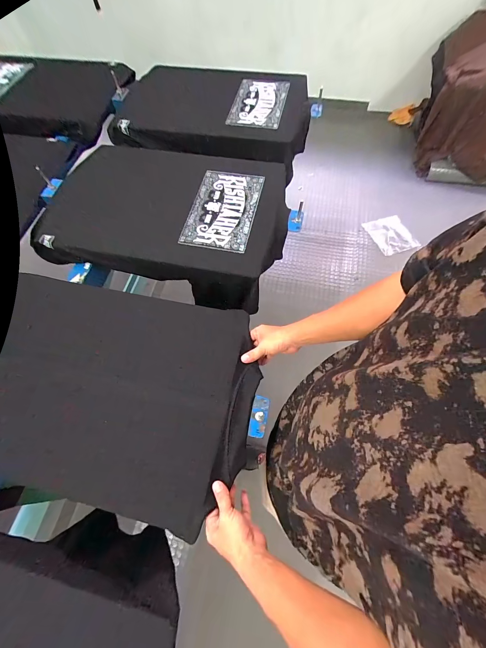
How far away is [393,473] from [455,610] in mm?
76

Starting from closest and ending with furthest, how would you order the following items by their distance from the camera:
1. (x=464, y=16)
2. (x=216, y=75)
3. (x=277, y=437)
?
(x=277, y=437) < (x=216, y=75) < (x=464, y=16)

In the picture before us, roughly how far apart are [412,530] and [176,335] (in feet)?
1.577

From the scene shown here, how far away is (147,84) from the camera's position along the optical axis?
914 mm

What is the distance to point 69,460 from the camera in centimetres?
45.8

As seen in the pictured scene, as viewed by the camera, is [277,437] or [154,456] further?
[277,437]

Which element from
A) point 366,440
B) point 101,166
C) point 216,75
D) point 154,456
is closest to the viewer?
point 366,440

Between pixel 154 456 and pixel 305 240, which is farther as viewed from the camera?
pixel 305 240

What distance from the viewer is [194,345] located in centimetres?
55.4

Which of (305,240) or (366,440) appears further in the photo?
(305,240)

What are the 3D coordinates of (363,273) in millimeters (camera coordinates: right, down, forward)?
(716, -301, 1553)

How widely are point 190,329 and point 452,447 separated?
0.474 meters

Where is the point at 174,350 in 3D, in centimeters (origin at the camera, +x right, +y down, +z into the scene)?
(-14.4, 5.6, 54.7)

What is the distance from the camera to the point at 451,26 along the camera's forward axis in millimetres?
1691

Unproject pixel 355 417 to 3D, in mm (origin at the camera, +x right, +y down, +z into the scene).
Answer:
(113, 94, 262)

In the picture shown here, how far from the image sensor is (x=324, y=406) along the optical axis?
32.4cm

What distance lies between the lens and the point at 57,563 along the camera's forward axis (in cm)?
43.1

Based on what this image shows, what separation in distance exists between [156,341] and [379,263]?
58.51 inches

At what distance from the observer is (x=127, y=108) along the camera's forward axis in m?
0.888

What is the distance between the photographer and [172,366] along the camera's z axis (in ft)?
1.749

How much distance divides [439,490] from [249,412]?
1.195 feet

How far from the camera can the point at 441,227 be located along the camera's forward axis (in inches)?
72.34

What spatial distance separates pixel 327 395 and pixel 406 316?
133 mm
